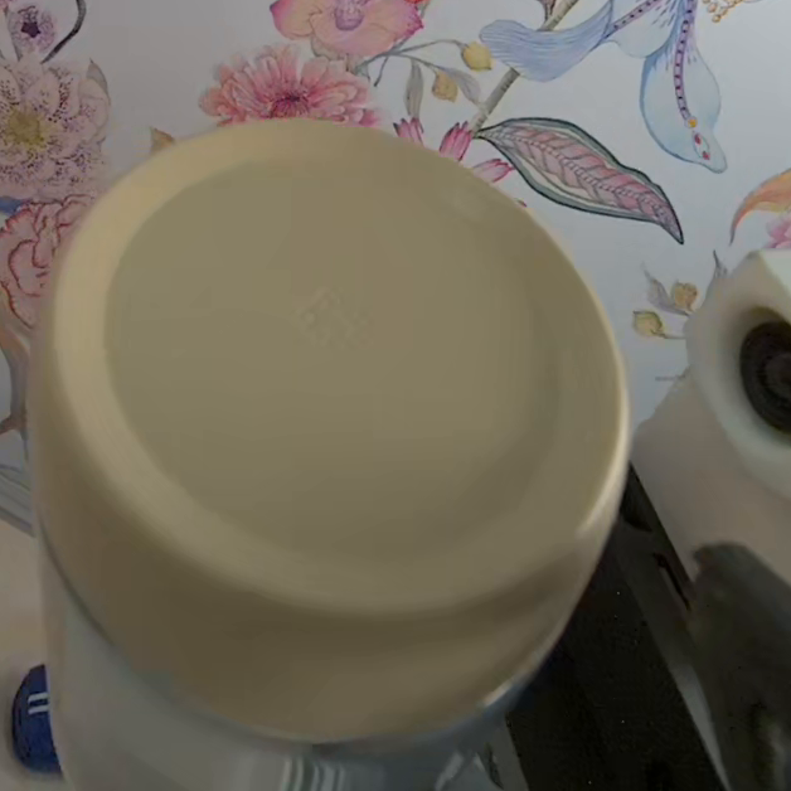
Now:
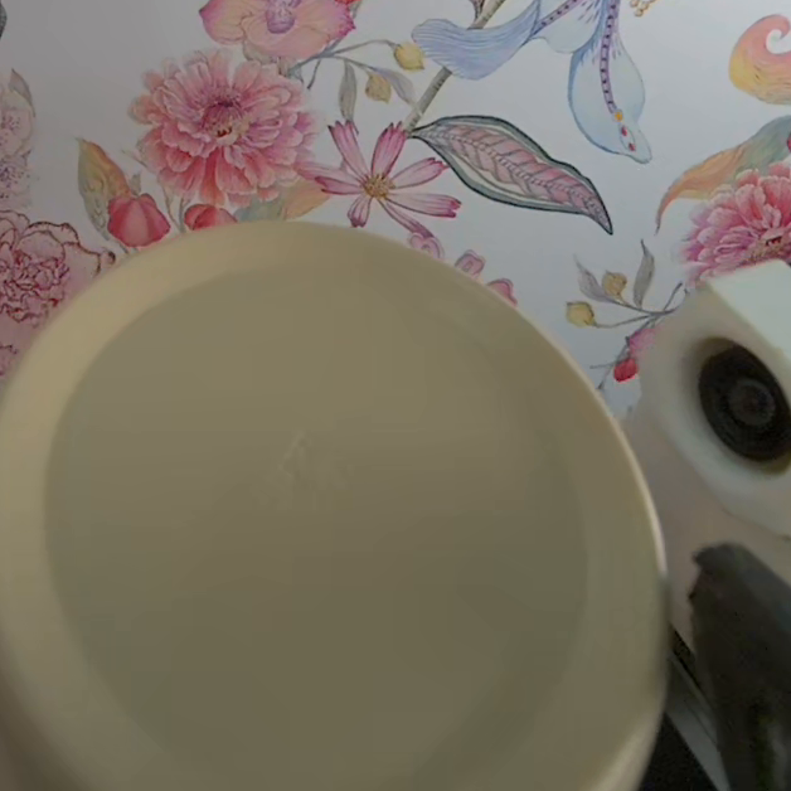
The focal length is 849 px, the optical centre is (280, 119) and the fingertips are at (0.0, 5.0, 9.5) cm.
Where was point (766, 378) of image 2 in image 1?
out of view
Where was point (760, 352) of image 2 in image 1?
out of view
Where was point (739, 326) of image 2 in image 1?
[780, 296]
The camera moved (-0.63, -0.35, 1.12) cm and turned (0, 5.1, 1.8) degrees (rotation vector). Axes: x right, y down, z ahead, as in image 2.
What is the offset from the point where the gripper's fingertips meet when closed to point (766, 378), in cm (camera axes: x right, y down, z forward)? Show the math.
Same point in image 1: out of view, so can't triangulate
Estimated depth: about 13.7 cm
Right of the camera: about 7.9 cm
Down from the camera: about 3.9 cm
From the fingertips = (right, down, depth) - fingertips = (7.9, 3.9, 13.7) - (0.0, 5.0, 9.5) = (7.9, -1.1, 4.2) cm
Between the fingers? no
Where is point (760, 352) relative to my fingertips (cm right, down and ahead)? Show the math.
Same point in image 1: out of view, so can't triangulate
Estimated depth: about 13.4 cm
Right of the camera: about 7.6 cm
Down from the camera: about 3.5 cm
From the fingertips = (right, down, depth) - fingertips = (7.6, 3.5, 13.4) - (0.0, 5.0, 9.5) = (7.6, -1.5, 3.9) cm
Between the fingers? no
